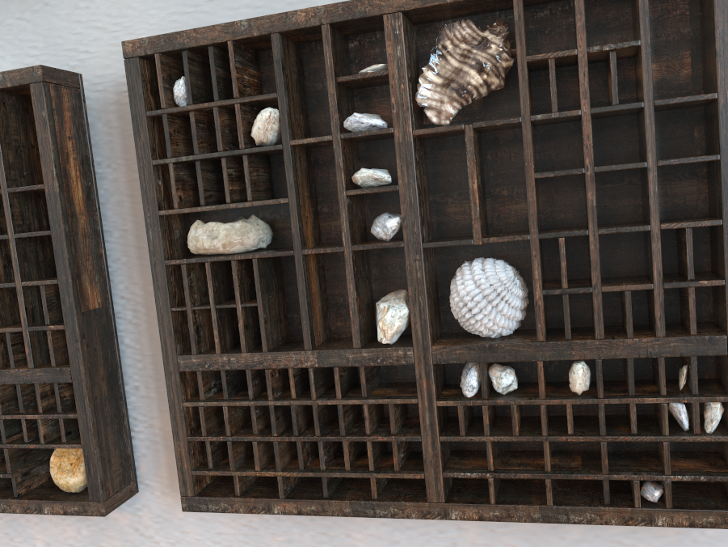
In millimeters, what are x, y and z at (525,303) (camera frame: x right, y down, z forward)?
(125, 24, 556)

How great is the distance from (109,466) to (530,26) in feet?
1.78

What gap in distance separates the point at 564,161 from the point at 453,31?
0.13m

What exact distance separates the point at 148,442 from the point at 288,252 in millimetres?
274

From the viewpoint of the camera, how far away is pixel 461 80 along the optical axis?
538 mm

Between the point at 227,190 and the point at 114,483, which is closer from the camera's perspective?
the point at 227,190

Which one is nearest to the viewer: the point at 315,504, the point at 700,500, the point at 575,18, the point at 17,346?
the point at 575,18

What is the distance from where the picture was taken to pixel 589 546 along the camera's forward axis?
0.60 meters

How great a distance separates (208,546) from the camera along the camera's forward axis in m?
0.70

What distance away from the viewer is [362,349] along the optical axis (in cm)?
58

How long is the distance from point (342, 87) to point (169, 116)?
0.15 meters

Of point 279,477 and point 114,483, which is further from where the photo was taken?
point 114,483

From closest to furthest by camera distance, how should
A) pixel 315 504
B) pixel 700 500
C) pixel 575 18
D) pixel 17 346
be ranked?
pixel 575 18
pixel 700 500
pixel 315 504
pixel 17 346

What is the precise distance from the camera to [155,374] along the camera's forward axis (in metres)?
0.71

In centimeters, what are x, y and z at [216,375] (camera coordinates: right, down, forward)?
(-13, 9, 65)

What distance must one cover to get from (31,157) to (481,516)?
524 mm

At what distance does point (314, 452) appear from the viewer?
64 centimetres

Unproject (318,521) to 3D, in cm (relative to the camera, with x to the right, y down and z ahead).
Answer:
(-4, 23, 67)

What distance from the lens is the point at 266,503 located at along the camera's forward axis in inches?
24.4

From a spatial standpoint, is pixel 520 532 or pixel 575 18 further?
pixel 520 532

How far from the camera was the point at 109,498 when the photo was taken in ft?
2.22

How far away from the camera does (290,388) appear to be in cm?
60

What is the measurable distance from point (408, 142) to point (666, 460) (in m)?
0.30
